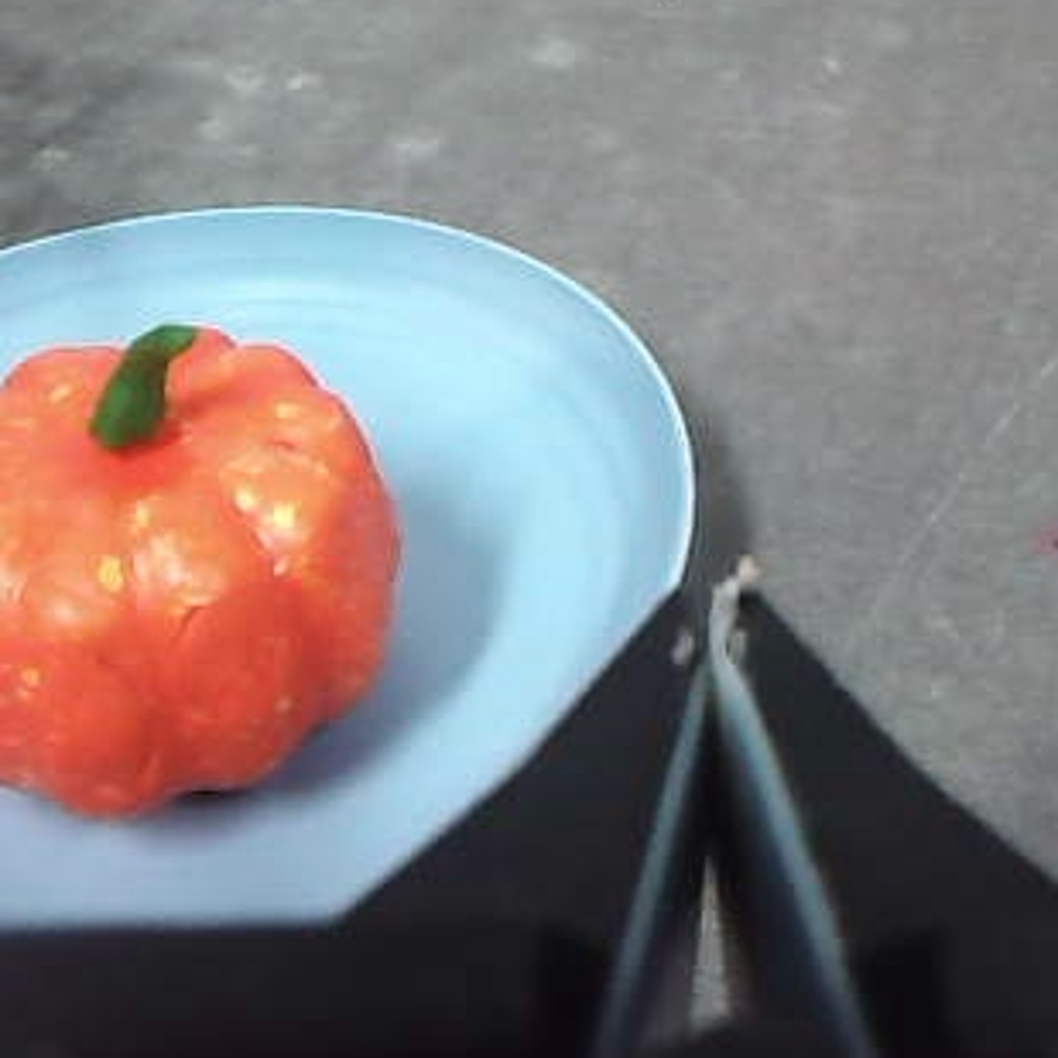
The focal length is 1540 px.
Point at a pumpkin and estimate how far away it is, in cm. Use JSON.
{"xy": [131, 549], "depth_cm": 22.5}
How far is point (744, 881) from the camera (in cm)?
10.2
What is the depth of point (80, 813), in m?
0.254
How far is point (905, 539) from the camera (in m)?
0.301
